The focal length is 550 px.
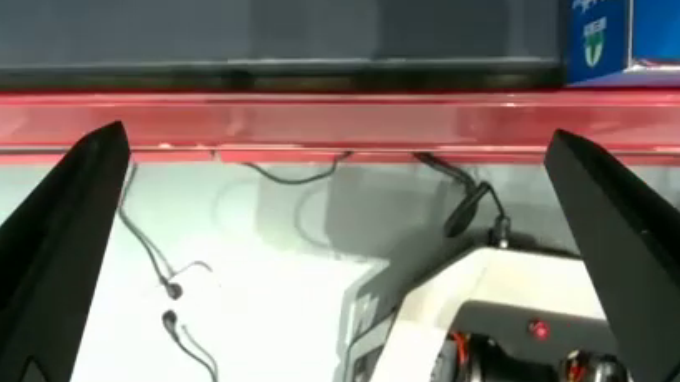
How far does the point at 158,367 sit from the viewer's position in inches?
47.77

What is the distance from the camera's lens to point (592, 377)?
3.212 feet

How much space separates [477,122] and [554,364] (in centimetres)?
87.2

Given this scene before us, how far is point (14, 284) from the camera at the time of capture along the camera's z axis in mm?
80

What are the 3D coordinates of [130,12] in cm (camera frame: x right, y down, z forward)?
(-7.4, -6.3, 18.4)

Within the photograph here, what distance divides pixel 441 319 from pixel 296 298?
36.4cm

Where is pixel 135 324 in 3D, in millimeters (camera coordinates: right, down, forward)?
(-457, 298, 1190)

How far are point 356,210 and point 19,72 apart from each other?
95.7 cm

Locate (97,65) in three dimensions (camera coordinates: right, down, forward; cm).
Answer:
(-8.7, -4.5, 18.6)

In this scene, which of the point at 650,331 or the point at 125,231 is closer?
the point at 650,331

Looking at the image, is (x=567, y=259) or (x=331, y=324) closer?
(x=567, y=259)

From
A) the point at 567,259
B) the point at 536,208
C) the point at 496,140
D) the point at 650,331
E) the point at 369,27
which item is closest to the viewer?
the point at 650,331

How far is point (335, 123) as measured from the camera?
20.0 centimetres

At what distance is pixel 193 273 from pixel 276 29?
3.461 ft

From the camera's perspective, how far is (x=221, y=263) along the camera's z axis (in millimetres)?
1162

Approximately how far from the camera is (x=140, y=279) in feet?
3.826

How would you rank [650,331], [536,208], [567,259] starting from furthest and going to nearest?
[536,208] → [567,259] → [650,331]

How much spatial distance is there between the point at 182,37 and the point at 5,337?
0.442ft

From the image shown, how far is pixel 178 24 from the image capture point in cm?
18.4

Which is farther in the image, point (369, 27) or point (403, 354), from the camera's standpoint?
point (403, 354)

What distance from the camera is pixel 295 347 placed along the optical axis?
1.212 meters

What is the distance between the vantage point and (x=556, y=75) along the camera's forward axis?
0.607 feet

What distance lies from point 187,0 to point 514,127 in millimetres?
125
